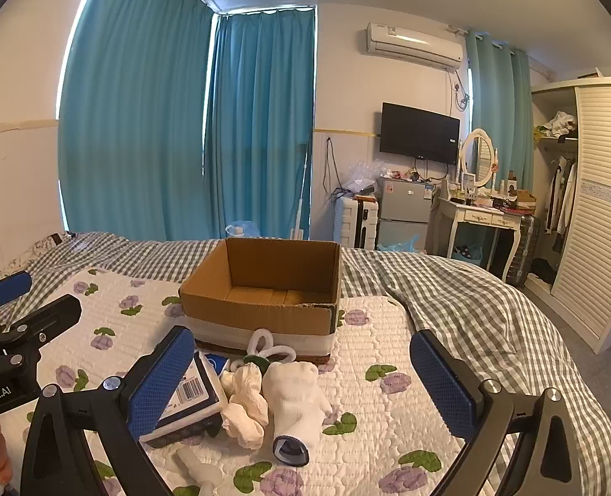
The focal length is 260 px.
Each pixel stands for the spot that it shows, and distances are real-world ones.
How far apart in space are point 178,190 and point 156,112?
60.5 centimetres

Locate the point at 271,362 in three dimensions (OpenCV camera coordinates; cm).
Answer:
(-4.5, 15.1, 31.7)

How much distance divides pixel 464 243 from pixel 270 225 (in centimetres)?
177.3

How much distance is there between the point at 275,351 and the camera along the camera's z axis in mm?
319

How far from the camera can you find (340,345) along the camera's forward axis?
1.280 feet

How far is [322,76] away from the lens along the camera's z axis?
185.7 cm

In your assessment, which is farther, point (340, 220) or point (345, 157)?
point (345, 157)

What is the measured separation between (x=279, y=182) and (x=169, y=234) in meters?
1.038

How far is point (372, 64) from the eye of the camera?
1.760 m

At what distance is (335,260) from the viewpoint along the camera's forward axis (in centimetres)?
47.0

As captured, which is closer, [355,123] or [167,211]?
[167,211]

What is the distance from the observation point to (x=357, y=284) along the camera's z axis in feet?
1.789

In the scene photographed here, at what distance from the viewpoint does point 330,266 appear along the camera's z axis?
1.579 feet

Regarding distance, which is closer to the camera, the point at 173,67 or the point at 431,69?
the point at 173,67

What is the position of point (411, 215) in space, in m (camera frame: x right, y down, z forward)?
(0.779, -0.242, 1.786)

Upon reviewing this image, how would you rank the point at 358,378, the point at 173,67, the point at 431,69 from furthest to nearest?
the point at 431,69 → the point at 173,67 → the point at 358,378

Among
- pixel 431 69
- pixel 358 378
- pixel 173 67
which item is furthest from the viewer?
pixel 431 69

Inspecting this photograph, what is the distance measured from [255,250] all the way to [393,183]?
4.975 ft

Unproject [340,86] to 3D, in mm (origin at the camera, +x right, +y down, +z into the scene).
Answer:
(294, -1353, 1868)

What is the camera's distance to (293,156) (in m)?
2.150

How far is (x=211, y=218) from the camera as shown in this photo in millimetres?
2304

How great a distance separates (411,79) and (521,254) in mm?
1810

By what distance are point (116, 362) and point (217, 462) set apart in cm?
23.6
